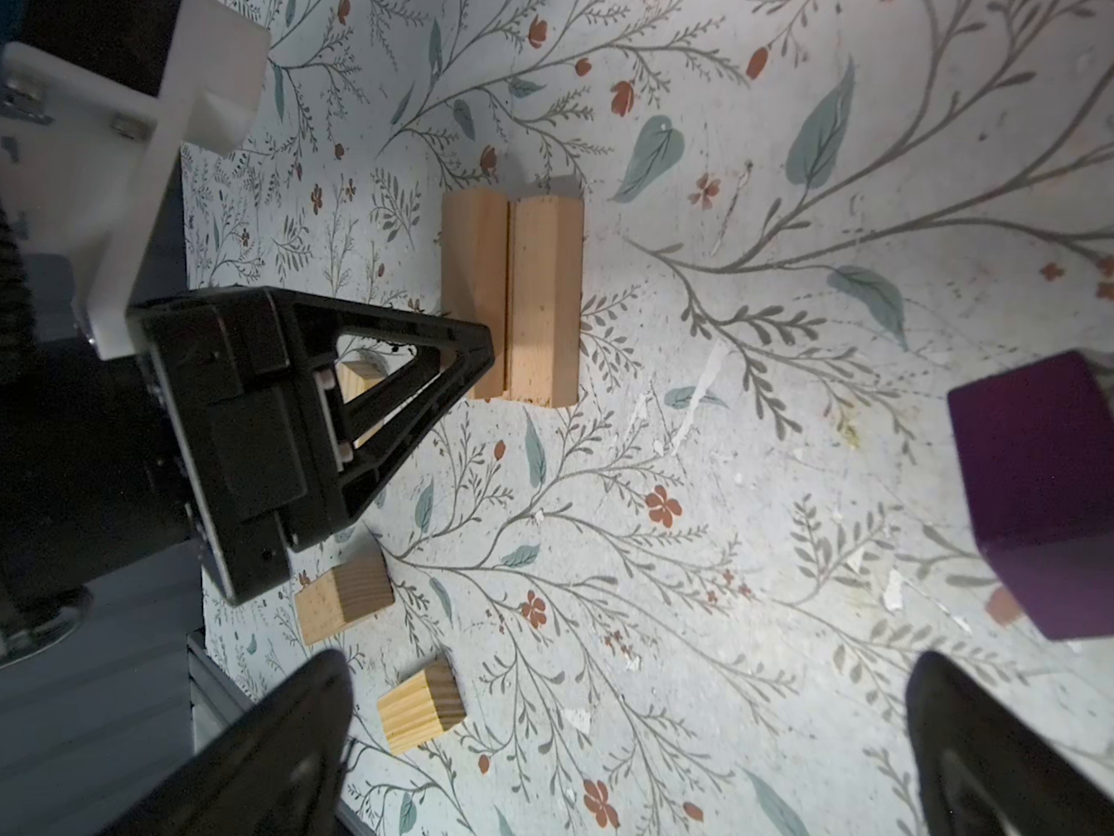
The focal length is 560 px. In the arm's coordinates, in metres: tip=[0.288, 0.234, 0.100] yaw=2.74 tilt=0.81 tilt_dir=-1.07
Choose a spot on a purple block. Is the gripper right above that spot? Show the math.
Purple block: at (1063, 498)
Spot straight below the gripper: (818, 543)
Offset right in the picture ≈ 0.058 m
Offset up in the picture ≈ 0.026 m
Picture right, in the arm's axes = (cos(yaw), sin(yaw)) = (cos(2.74), sin(2.74)) = (-0.920, 0.391)
Picture up, in the arm's axes = (-sin(yaw), cos(yaw)) = (-0.391, -0.920)
Move = offset right * picture right + offset up * picture up = 0.058 * (-0.920, 0.391) + 0.026 * (-0.391, -0.920) = (-0.064, -0.001) m
Goal = tip + move = (0.288, 0.234) + (-0.064, -0.001) = (0.224, 0.233) m
Length of the move = sqrt((-0.064)^2 + (-0.001)^2) = 0.064 m
Lined up (within 0.02 m)? 0.064 >= 0.02, so no
